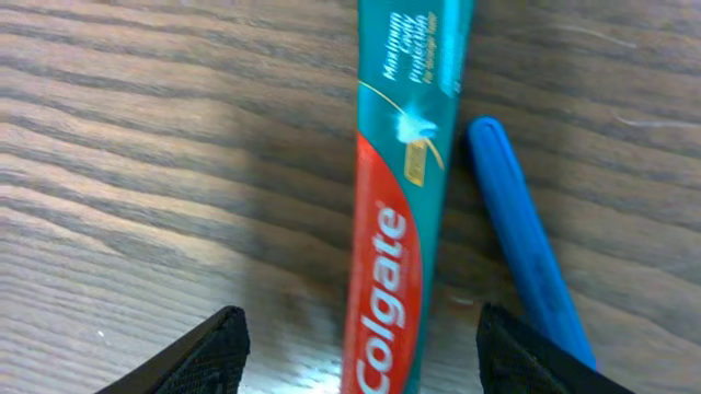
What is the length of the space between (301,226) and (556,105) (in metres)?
0.08

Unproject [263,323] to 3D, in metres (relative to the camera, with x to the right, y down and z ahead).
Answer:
(-0.029, 0.040, 0.113)

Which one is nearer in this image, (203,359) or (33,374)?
(203,359)

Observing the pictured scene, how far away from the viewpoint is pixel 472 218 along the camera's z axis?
0.10 meters

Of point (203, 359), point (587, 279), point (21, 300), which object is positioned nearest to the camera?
point (203, 359)

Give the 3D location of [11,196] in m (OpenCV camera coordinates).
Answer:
(-0.119, -0.001, 0.122)

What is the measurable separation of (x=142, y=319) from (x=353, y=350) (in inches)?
2.98

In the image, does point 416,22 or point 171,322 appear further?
point 171,322

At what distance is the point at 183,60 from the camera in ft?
0.37

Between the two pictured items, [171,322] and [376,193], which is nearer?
[376,193]

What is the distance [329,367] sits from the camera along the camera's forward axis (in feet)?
0.36

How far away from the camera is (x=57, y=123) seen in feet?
0.39

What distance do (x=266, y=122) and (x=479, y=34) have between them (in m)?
0.07

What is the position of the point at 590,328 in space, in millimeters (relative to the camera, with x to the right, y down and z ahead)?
(68, 38, 101)

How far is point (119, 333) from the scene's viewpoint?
4.66 inches

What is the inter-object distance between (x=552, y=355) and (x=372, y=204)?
50 mm

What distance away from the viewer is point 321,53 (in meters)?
0.11

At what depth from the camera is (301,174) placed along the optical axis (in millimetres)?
110

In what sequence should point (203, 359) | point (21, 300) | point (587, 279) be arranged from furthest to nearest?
point (21, 300)
point (587, 279)
point (203, 359)

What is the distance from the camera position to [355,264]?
0.298 feet

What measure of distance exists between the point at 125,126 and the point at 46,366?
8.8 centimetres

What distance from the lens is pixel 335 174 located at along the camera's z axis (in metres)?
0.11

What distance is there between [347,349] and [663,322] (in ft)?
0.29
